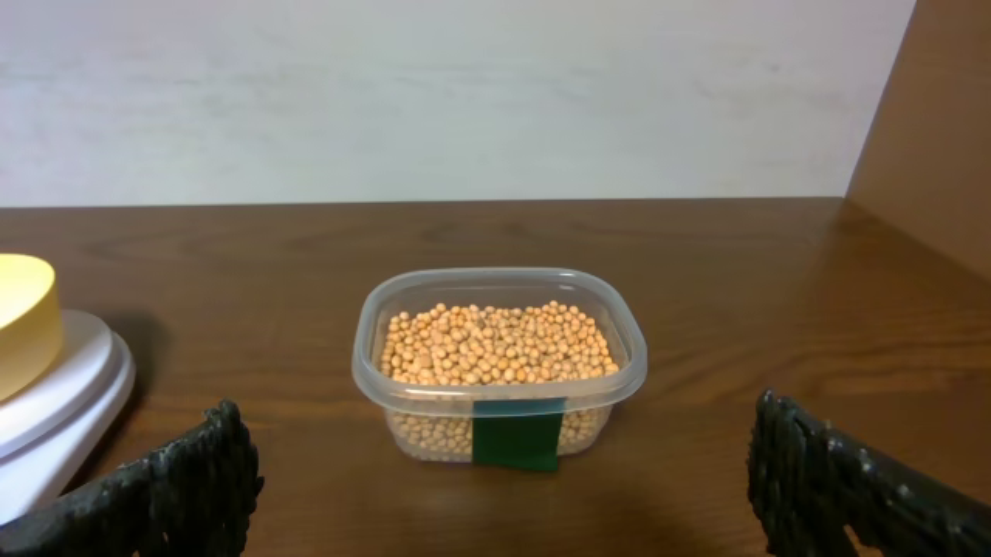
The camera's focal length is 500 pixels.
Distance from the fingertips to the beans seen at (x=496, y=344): 200mm.
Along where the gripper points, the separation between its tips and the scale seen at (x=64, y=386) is 159mm.
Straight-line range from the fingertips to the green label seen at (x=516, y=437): 183mm.
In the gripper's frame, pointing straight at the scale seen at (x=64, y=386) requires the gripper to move down.
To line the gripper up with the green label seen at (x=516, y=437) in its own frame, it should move 13mm right and 120mm down.
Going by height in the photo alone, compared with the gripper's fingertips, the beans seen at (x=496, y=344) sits higher.
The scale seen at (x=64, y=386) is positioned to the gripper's left.
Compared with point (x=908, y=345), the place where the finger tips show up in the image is lower.
